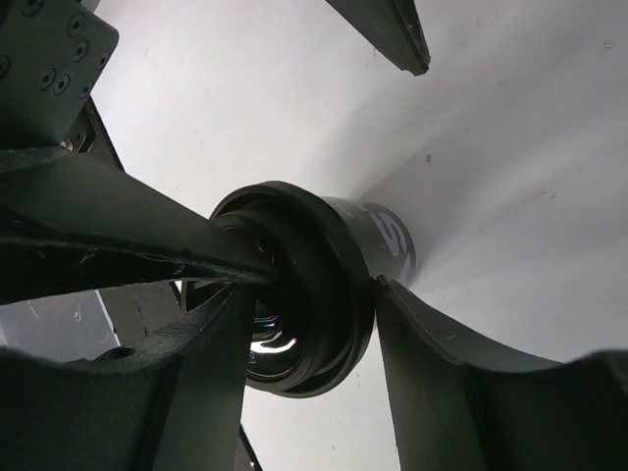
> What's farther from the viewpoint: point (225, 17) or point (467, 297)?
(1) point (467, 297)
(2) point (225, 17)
2
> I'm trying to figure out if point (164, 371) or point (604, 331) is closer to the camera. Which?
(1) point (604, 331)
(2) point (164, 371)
2
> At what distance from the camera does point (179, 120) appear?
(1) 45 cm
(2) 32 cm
2
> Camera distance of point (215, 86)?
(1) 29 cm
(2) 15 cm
1
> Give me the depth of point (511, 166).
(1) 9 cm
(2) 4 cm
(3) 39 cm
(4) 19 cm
4
